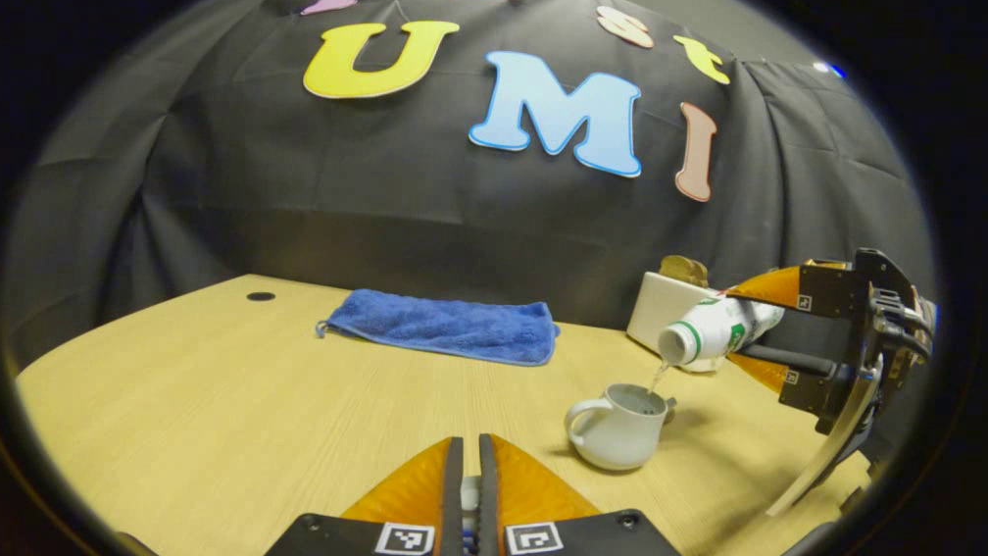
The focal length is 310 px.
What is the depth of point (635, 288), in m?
0.669
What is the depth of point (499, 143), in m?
0.587
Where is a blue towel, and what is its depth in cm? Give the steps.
Pixel: (492, 332)
Opposite edges: (327, 318), (556, 335)
Span in the image = sqrt((556 - 327)^2 + (335 - 318)^2) = 230 px
Physical span: about 37.5 cm
Distance from the camera = focal length * physical span / span in the image = 310 * 37.5 / 230 = 50.5 cm
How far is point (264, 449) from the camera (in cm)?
18.5
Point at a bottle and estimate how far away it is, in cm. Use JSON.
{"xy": [723, 323], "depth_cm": 23.1}
